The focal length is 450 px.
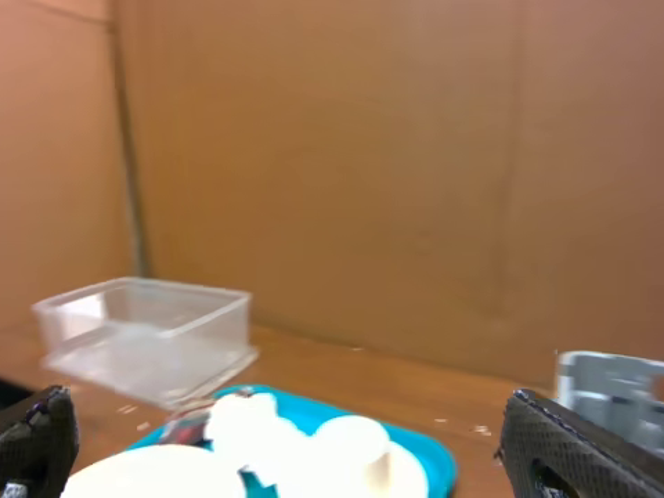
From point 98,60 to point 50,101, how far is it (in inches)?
6.18

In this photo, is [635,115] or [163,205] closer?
[635,115]

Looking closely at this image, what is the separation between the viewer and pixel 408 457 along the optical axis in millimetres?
385

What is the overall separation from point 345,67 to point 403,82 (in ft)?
0.323

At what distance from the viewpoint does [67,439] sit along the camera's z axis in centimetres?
8.8

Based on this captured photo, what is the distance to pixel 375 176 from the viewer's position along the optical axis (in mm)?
681

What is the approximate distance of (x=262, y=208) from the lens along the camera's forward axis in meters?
0.818

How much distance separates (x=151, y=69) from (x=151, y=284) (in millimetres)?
473

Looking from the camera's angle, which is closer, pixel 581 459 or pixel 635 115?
pixel 581 459

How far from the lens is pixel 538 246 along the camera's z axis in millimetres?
585

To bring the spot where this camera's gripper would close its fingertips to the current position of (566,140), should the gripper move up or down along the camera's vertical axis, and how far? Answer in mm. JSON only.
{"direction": "up", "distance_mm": 161}

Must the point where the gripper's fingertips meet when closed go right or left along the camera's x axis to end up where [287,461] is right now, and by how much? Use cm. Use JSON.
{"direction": "left", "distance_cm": 3.4}

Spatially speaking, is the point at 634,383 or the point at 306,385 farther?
the point at 306,385

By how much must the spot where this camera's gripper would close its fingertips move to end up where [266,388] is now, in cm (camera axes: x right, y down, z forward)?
(-7.9, 15.1, 50.0)

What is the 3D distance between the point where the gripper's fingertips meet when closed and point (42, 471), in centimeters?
4.8

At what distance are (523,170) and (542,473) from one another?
54.5cm

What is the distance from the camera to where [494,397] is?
59.8 centimetres

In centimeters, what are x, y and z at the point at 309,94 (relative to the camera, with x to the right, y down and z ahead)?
(-3.8, -24.6, 71.4)

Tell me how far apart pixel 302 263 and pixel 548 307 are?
1.263ft

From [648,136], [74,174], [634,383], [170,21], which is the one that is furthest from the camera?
[74,174]

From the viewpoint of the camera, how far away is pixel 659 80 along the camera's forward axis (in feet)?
1.621

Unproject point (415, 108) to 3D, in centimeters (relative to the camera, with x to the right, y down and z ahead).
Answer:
(11.3, -19.3, 62.9)

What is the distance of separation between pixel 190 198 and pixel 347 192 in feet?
1.288

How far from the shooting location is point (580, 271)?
567 mm

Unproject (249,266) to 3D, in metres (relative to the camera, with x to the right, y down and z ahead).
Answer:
(-0.162, 0.034, 0.867)

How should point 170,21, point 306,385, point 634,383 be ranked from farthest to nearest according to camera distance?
point 170,21, point 306,385, point 634,383

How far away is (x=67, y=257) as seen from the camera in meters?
0.958
